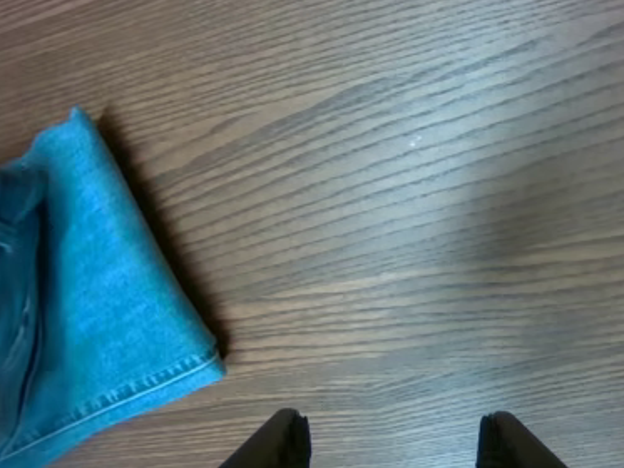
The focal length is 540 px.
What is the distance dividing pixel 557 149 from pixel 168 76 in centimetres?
25.2

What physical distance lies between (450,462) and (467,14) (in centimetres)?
28.9

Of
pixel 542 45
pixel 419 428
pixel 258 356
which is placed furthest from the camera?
pixel 258 356

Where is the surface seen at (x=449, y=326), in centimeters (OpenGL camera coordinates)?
(8.9, -6.0, -34.3)

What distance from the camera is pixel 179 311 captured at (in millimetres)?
360

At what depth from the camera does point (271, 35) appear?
0.345m

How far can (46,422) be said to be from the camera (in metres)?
0.393

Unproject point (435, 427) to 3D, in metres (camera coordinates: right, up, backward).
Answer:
(0.084, -0.131, -0.358)

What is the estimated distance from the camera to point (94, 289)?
0.369 meters

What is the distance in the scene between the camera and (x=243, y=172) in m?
0.367

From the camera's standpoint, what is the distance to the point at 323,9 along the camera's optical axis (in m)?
0.332

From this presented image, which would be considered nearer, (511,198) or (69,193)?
(511,198)

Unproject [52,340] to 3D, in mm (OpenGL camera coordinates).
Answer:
(-169, -71, -385)

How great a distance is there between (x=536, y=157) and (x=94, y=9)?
30.0 centimetres

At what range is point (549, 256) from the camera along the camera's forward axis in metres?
0.316

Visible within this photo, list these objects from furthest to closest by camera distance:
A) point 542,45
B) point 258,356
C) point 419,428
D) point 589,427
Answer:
point 258,356 > point 419,428 > point 589,427 > point 542,45

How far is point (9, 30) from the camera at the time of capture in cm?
40.1

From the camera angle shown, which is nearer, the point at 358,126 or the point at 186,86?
the point at 358,126

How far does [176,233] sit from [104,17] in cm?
14.8

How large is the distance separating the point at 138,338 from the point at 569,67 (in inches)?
12.28

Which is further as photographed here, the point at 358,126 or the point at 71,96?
the point at 71,96

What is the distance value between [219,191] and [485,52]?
7.53 inches

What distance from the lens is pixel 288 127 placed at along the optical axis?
0.352 m
